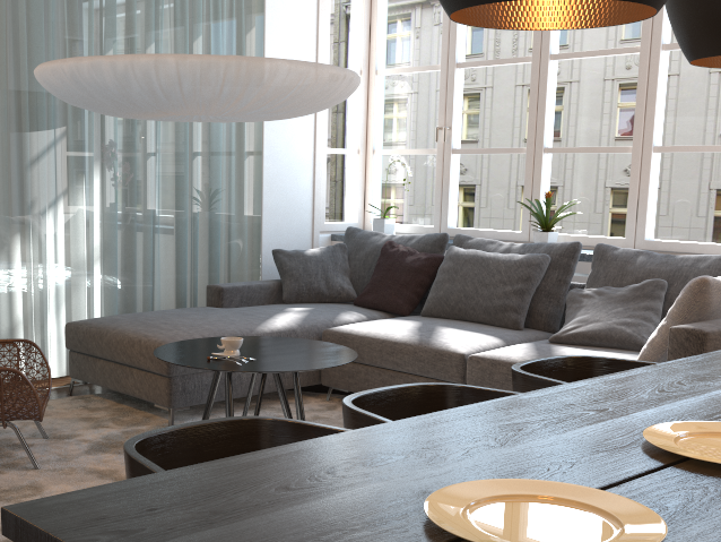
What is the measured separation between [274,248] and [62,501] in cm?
507

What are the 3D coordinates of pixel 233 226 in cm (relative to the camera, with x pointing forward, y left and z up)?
(630, 80, 28)

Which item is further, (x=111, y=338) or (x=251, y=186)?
(x=251, y=186)

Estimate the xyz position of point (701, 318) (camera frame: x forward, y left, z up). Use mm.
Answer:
(4156, -1365, -197)

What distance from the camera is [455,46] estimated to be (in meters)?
6.54

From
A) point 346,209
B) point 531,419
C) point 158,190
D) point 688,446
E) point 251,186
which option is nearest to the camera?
point 688,446

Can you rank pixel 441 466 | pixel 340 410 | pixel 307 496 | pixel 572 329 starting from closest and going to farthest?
pixel 307 496 < pixel 441 466 < pixel 572 329 < pixel 340 410

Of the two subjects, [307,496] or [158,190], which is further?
[158,190]

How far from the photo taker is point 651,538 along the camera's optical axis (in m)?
1.44

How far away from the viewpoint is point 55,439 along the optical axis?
14.3 ft

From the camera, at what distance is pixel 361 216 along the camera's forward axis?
7.12 metres

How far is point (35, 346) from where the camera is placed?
14.5 feet

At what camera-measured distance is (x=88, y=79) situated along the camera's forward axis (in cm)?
403

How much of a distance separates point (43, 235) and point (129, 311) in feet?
2.34

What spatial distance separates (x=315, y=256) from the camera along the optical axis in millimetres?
6184

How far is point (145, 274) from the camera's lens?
585 cm

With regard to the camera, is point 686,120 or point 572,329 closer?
point 572,329

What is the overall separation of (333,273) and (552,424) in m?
4.03

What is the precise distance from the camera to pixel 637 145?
18.7ft

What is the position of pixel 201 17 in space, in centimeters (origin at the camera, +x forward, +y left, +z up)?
(601, 94, 149)

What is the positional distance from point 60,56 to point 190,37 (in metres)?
0.88

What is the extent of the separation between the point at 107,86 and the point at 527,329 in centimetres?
248

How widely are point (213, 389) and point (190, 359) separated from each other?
198mm
